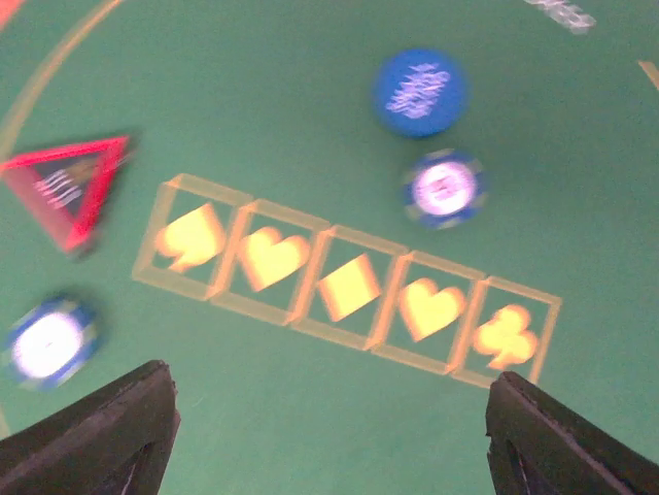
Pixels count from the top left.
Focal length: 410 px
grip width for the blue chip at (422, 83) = 5.0cm
